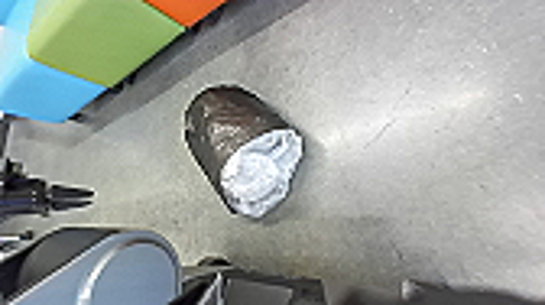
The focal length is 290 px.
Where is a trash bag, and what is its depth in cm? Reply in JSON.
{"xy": [244, 144], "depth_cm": 71.0}
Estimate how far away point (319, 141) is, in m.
0.818
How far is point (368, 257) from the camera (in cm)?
68.3
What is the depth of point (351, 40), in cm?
82.3
